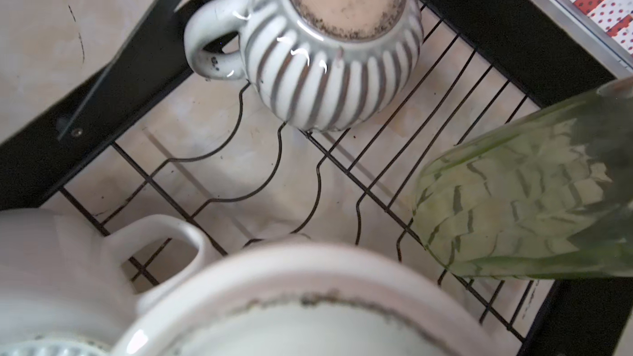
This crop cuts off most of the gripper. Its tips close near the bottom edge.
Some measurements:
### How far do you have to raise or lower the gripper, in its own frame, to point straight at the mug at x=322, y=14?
up 8.8 centimeters

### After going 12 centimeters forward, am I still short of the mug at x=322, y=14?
no

